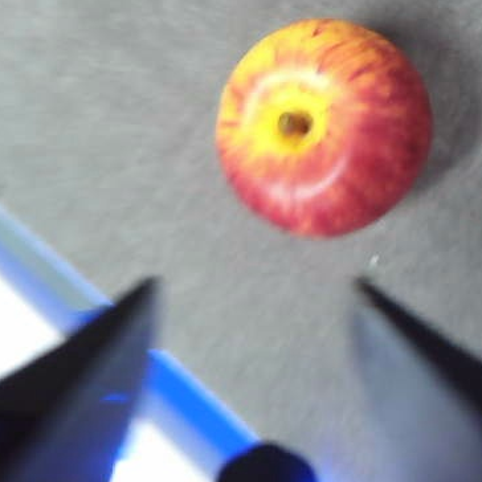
the apple physical width	7.1cm
camera-to-apple distance	18.9cm
